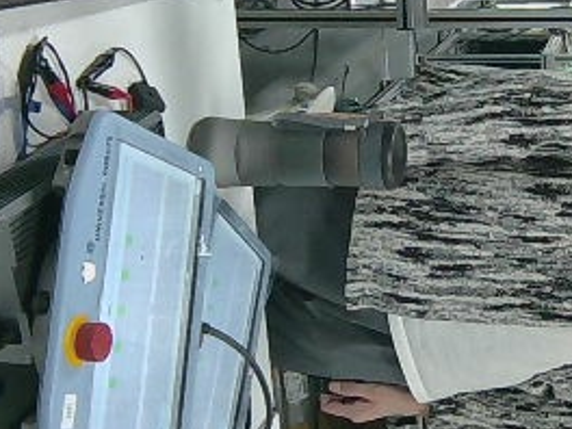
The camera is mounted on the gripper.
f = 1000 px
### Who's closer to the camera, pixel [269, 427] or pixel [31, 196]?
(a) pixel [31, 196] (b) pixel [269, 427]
a

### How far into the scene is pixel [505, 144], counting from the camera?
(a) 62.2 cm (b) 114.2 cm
b

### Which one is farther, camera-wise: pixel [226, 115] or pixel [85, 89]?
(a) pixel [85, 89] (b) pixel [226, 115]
b

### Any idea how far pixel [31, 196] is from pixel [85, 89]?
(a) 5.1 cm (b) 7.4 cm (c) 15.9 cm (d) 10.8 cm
c

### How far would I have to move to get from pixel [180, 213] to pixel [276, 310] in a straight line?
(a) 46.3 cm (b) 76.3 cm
a

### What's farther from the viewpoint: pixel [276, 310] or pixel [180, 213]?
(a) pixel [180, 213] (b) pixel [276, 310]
b

